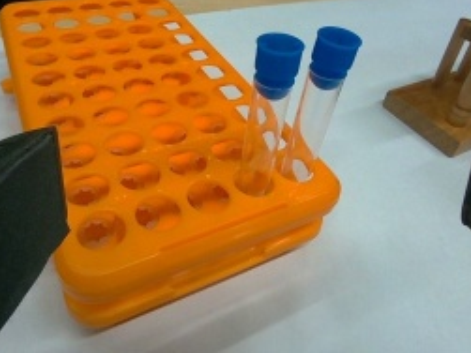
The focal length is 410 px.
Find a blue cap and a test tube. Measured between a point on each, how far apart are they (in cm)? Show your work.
Blue cap: at (278, 47), depth ≈ 13.9 cm
Test tube: at (336, 46), depth ≈ 14.4 cm
Offset in the image plane ≈ 2.1 cm
Depth offset = 14.4 - 13.9 = 0.5 cm
Total distance = sqrt(offset in the image plane^2 + depth offset^2) = sqrt(2.1^2 + 0.5^2) = 2.2 cm
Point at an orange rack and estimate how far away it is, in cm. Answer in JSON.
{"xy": [121, 77], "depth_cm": 23.6}
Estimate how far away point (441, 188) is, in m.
0.259
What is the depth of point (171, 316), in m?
0.180
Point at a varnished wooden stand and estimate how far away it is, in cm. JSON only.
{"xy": [436, 104], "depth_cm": 31.0}
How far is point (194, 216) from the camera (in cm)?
16.3
